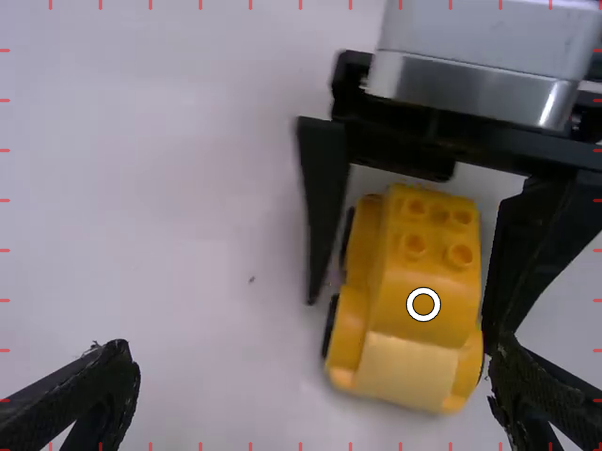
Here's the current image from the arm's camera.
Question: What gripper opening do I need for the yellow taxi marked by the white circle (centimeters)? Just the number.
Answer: 5.1

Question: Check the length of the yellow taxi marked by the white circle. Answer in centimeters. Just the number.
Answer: 8.1

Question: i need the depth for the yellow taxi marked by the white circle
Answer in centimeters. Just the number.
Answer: 12.0

